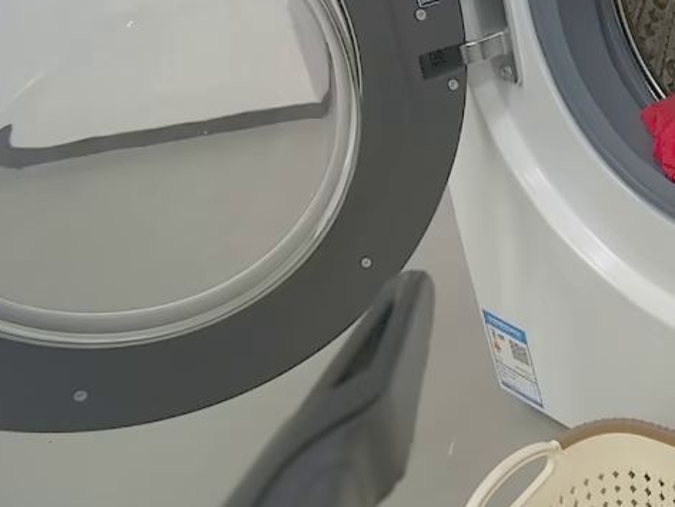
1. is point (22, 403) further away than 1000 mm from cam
no
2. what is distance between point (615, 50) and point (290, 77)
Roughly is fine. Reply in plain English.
Around 246 mm, point to point.
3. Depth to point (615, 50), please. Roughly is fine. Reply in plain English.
Maybe 509 mm.
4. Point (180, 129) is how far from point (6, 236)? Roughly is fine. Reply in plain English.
Roughly 113 mm in a straight line.
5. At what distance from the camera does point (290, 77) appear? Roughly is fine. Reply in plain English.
It's roughly 478 mm from the lens.
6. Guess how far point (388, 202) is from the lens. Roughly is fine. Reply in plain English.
Maybe 538 mm.
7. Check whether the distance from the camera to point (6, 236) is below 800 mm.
yes
